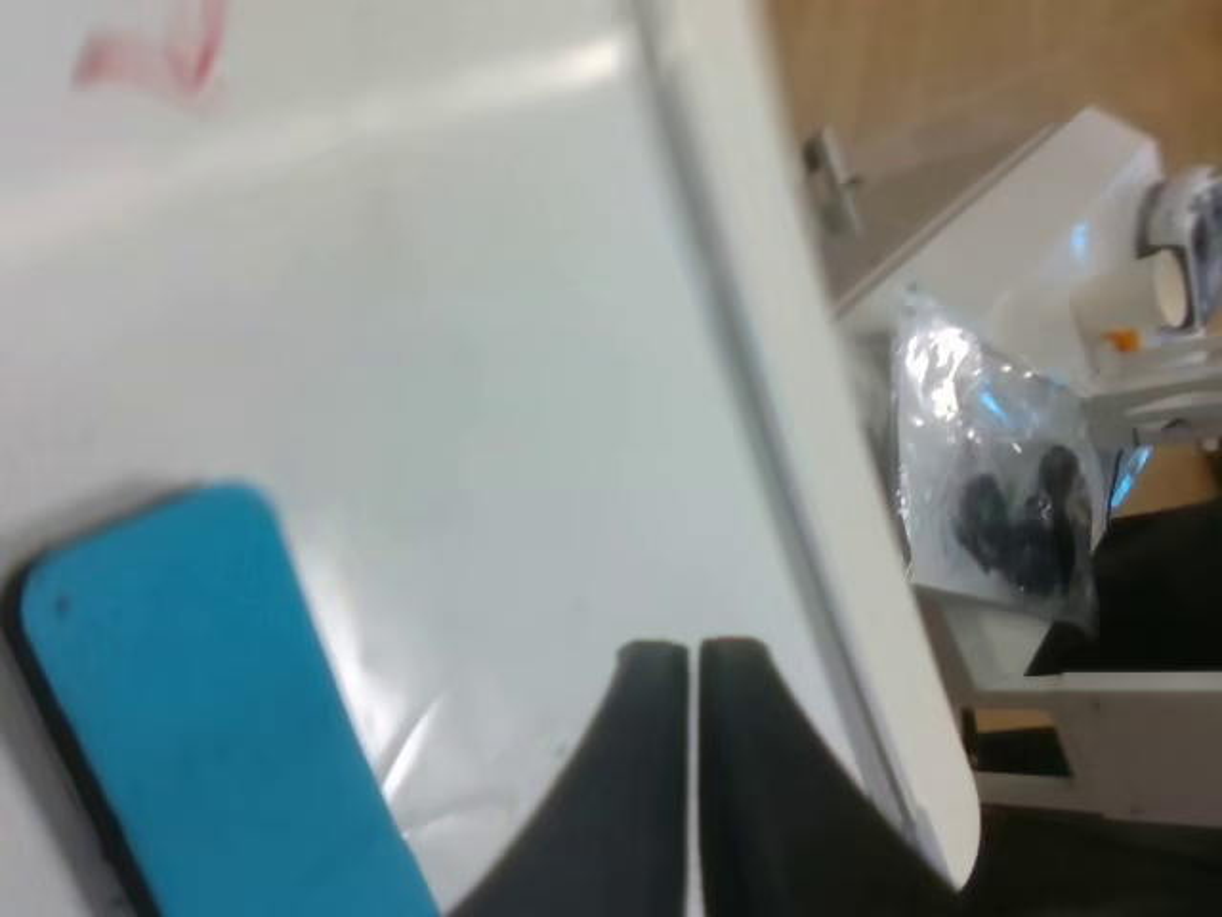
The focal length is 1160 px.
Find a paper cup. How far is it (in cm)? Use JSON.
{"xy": [1142, 297], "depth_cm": 96.3}
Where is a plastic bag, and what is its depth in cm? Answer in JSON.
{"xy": [999, 472], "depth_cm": 82.5}
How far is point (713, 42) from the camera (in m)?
0.423
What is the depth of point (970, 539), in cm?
78.3
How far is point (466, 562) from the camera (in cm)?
31.2
